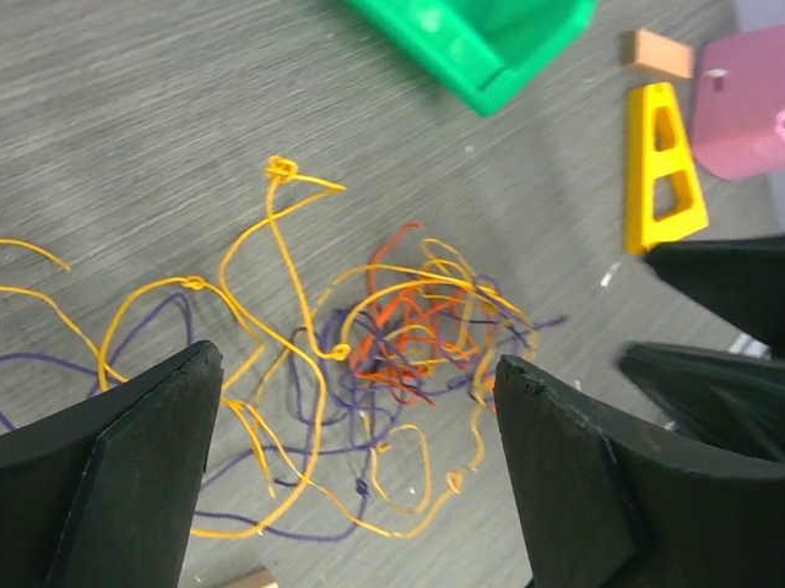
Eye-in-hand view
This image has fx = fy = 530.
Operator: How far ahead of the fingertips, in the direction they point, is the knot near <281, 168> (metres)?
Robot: 0.139 metres
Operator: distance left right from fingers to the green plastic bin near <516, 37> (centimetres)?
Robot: 8.7 centimetres right
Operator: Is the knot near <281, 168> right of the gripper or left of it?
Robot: left
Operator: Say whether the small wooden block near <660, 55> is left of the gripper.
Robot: nope
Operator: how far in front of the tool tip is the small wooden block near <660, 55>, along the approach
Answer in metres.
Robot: 0.328 metres
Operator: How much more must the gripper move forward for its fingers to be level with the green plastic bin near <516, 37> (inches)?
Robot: 8.4 inches
